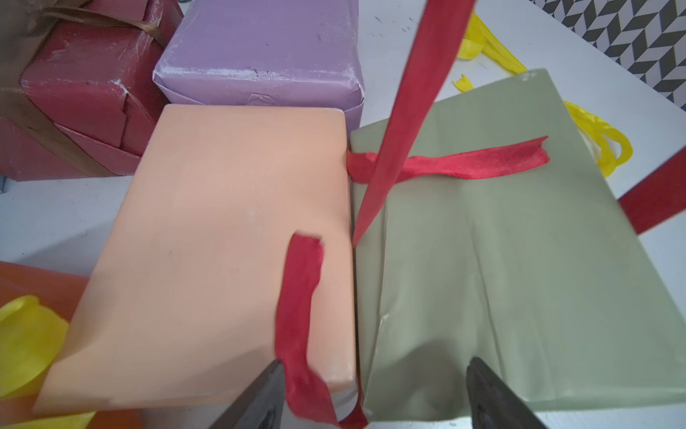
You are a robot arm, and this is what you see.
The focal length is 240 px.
distance camera the olive green box at column 520, row 277
Round it.
11 centimetres

Which is closer to the camera if you compare the spot at column 642, row 100 and the peach box at column 222, row 242?
The peach box at column 222, row 242

distance from the peach box at column 222, row 242 to the olive green box at column 520, row 277? Round it.
15 centimetres

From where this photo was taken, how far away is the spot at column 148, row 44? Round it.
17 centimetres

How long would a straight line from the spot at column 148, row 44 to the spot at column 485, row 411 be? Round it.
28 centimetres

